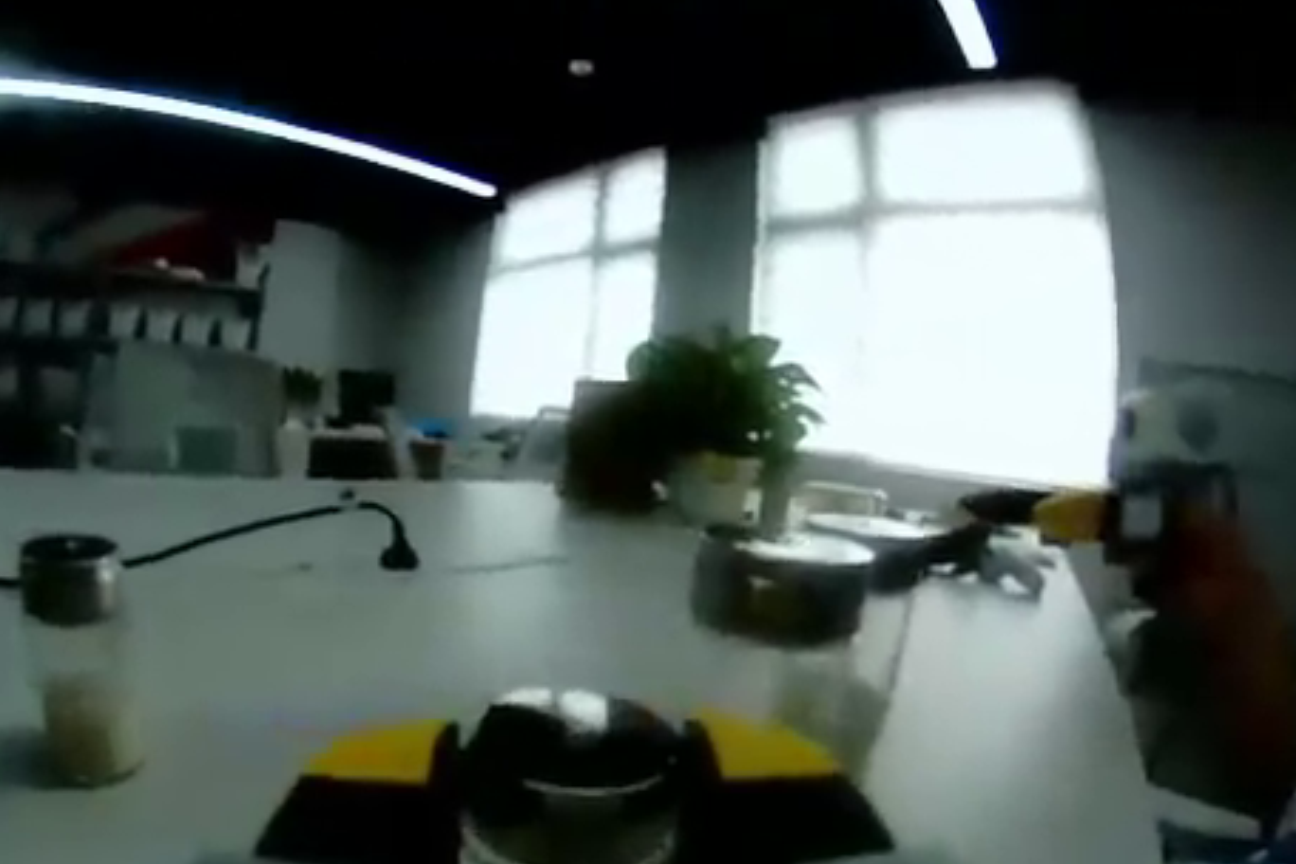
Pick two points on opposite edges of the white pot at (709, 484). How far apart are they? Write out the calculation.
Physical size ≈ 14.9 cm
Opposite edges: (669, 488), (754, 488)
Size in the image = 754 − 669 = 85 px
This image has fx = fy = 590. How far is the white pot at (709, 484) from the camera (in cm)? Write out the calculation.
Depth = focal length × physical size / size in the image = 590 × 14.9 / 85 = 103.4 cm
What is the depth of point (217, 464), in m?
1.197
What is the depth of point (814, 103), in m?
2.416
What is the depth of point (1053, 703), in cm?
28.9
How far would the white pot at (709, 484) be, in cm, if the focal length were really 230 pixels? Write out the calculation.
Depth = focal length × physical size / size in the image = 230 × 14.9 / 85 = 40.3 cm
